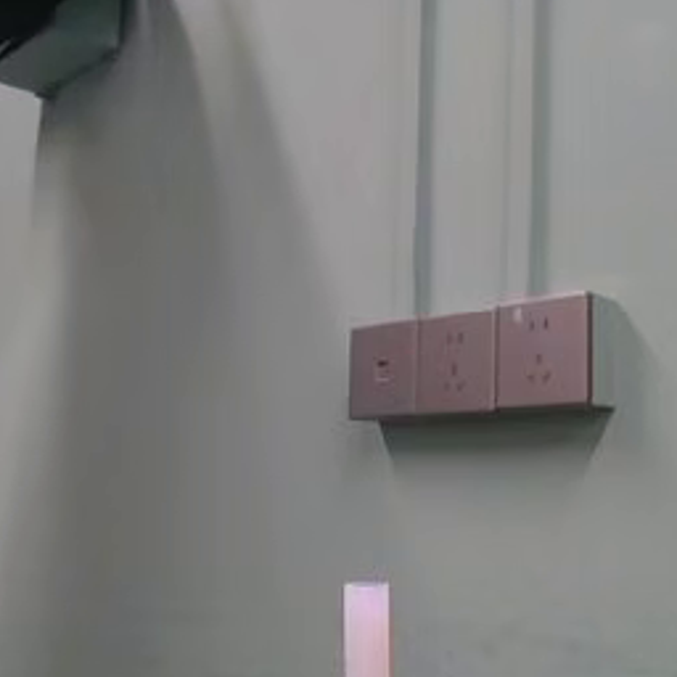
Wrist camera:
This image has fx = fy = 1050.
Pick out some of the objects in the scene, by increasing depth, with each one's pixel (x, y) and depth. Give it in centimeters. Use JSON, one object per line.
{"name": "wall power outlet", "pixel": [551, 353], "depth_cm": 80.4}
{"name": "wall power outlet", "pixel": [456, 353], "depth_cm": 87.7}

